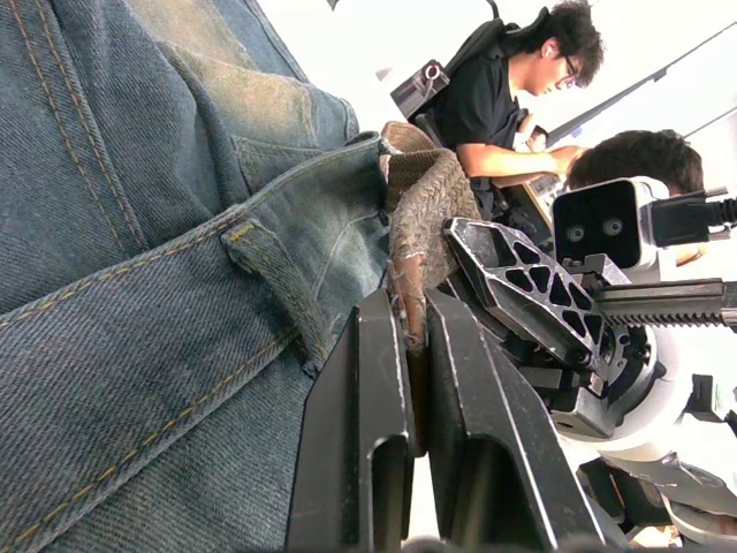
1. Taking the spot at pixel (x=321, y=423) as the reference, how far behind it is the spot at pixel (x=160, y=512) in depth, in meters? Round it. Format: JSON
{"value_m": 0.04}
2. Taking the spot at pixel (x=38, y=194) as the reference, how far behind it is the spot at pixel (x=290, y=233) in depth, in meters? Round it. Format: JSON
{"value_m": 0.07}
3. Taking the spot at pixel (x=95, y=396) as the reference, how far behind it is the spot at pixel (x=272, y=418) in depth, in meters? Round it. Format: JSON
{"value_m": 0.04}
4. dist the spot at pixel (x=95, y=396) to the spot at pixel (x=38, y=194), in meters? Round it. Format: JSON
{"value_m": 0.06}
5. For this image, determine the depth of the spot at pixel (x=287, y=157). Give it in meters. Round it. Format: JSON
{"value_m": 0.24}
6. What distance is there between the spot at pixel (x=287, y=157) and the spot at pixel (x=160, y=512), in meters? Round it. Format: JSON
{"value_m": 0.18}
